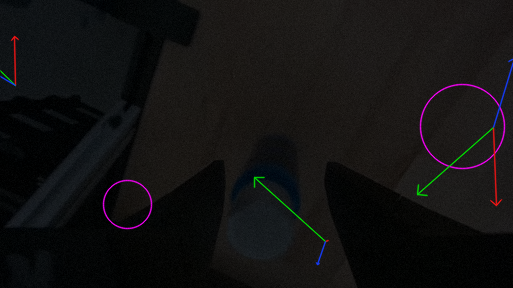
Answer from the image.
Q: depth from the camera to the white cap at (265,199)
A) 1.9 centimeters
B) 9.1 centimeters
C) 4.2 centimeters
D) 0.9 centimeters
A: B
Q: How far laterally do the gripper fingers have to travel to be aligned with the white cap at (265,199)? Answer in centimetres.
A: left: 0.7 centimeters
